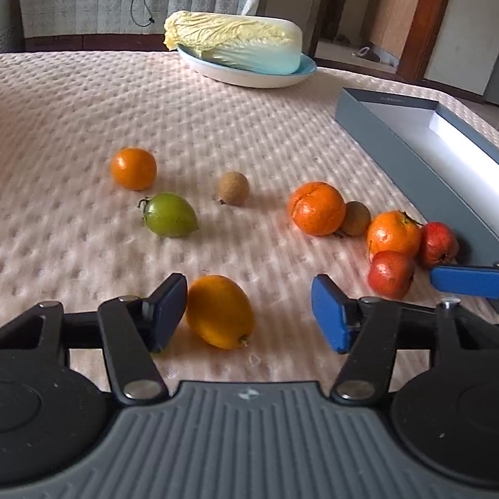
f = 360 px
Compared with the green fruit at (x=168, y=216), is the cabbage further right or left in the photo?
right
Is a gripper opening of 2 centimetres wide enough to fit around the green fruit at (x=168, y=216)?
no
In the image, does the green fruit at (x=168, y=216) appear up or down from the cabbage?
down
The plate at (x=217, y=72) won't move. To reach it, does the orange at (x=316, y=205) go up or down in the image?
up
From what you can see, is the orange at (x=316, y=205) too wide to fit between fingers opened to 2 centimetres?
yes
To end up at the orange at (x=316, y=205), does the cabbage have to move farther from the camera or closer to it?
closer
